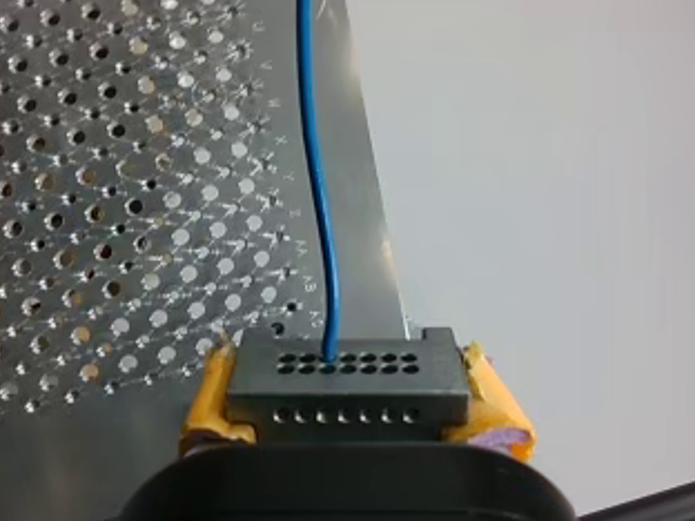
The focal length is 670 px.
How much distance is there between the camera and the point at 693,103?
0.447m

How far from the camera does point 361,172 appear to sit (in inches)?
14.75

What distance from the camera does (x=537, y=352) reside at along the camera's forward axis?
1.425ft

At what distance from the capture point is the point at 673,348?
1.489 feet

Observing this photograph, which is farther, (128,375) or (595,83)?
(595,83)

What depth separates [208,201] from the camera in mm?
358

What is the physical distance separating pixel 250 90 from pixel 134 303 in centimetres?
12.9

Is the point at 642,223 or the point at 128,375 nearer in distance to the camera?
the point at 128,375

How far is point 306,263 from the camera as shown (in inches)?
14.53

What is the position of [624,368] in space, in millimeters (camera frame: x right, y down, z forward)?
(184, 72, 447)

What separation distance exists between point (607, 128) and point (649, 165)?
0.039 metres

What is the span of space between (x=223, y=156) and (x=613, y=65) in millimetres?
256

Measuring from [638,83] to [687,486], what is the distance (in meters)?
0.275

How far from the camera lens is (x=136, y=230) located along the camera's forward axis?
1.151 ft

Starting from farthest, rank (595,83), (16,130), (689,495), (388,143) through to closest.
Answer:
(689,495) → (595,83) → (388,143) → (16,130)

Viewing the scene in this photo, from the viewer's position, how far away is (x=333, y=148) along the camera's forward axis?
0.371m

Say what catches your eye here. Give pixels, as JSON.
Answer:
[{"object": "black connector", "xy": [348, 381]}]

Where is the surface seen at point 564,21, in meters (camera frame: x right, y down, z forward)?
(0.135, -0.149, 0.426)
